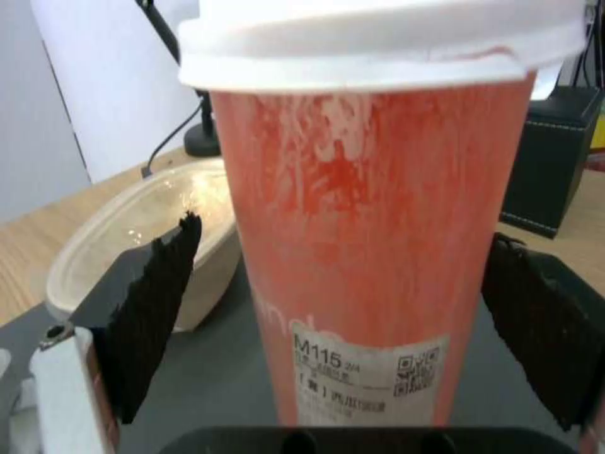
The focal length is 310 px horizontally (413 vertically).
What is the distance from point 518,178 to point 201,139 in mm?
536

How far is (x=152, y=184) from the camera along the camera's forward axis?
329 millimetres

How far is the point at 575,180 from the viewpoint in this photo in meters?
0.310

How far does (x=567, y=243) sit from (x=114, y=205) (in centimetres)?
43.9

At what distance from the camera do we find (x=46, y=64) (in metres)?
0.795

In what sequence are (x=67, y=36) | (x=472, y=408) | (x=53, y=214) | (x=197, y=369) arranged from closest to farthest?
(x=472, y=408) < (x=197, y=369) < (x=53, y=214) < (x=67, y=36)

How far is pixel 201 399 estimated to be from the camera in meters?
0.219

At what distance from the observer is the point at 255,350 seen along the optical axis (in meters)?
0.244

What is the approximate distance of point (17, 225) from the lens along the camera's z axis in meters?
0.473

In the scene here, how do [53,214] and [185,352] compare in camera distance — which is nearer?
[185,352]

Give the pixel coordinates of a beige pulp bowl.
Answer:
[144,233]

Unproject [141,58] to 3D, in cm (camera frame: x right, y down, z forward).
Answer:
(-41.7, -32.9, 79.3)

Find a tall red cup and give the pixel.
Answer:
(371,253)

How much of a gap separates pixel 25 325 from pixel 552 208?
0.529 metres

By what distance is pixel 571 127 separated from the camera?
10.99 inches

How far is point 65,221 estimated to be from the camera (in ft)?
1.537

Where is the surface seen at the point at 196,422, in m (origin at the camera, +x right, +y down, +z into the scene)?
(-0.072, 0.099, 0.207)

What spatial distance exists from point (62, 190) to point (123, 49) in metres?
0.363

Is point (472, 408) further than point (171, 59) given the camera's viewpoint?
No
